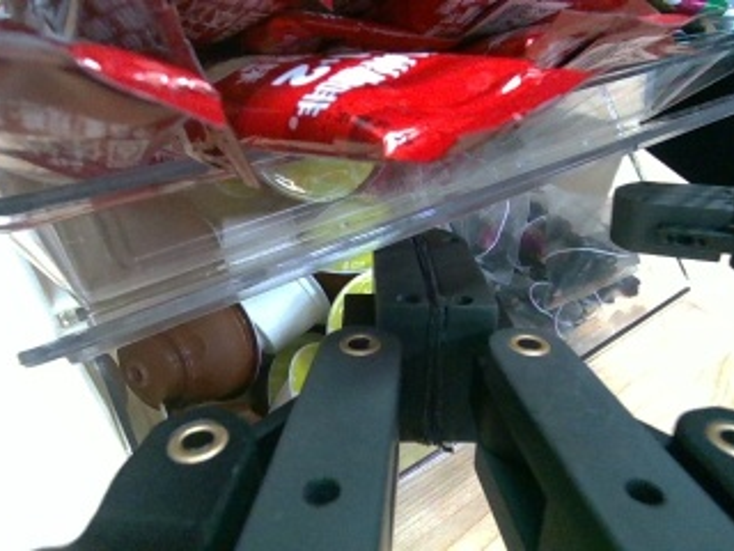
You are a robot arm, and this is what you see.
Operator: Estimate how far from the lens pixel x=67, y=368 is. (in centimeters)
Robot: The depth is 25.4 cm.
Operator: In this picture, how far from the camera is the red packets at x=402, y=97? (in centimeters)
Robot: It's roughly 5.1 cm from the lens.
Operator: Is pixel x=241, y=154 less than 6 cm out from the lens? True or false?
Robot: true
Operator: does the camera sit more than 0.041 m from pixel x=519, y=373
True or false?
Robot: true
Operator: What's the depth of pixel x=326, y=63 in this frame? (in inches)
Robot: Approximately 2.4 in.
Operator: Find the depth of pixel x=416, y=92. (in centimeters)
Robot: Around 5.2 cm.
